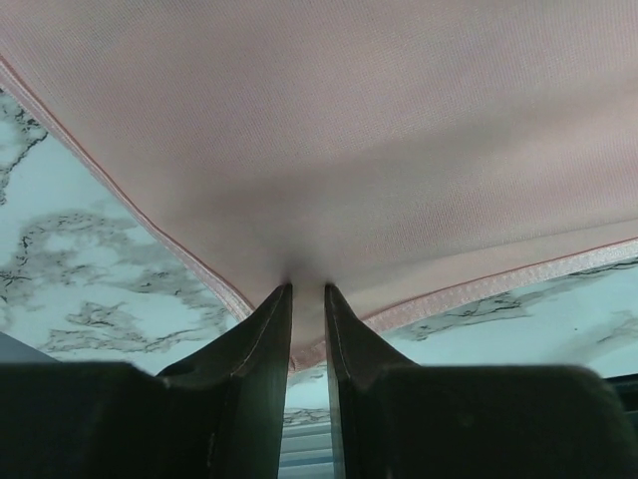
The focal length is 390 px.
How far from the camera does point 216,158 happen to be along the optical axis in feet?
0.357

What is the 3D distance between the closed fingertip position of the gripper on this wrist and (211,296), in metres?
0.038

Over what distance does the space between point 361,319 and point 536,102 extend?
100 millimetres

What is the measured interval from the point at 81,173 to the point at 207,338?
94mm

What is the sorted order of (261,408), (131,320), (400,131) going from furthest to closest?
(131,320) → (400,131) → (261,408)

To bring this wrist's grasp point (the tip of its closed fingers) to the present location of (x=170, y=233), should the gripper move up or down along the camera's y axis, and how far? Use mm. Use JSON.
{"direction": "up", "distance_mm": 23}

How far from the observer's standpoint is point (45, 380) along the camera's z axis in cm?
3.2

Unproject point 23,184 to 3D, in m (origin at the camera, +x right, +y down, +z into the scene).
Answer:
(-0.092, -0.019, 0.119)

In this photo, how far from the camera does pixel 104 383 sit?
0.032 meters

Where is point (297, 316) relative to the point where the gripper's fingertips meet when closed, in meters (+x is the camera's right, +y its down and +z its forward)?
(-0.004, 0.011, 0.012)

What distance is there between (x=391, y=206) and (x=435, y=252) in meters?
0.026

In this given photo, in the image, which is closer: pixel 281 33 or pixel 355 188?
pixel 281 33

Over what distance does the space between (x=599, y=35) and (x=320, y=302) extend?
0.115 meters

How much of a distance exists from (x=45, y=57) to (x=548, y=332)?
193 millimetres

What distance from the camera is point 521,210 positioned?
116 mm

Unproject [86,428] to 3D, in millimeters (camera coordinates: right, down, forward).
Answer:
(-18, 14, 30)

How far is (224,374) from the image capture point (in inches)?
2.64

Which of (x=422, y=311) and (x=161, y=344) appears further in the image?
(x=161, y=344)

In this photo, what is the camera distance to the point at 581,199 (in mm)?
112

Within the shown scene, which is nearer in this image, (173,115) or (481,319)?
(173,115)

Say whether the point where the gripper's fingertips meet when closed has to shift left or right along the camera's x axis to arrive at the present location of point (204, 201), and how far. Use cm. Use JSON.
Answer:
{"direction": "left", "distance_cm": 3.0}

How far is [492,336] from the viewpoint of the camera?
0.167 m

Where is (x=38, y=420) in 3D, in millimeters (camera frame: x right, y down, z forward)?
(-22, 14, 30)

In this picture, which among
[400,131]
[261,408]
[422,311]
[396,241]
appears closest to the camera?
[261,408]

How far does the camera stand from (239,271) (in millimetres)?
142

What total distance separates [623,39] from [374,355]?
0.278ft

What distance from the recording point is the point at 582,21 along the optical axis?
0.080 m
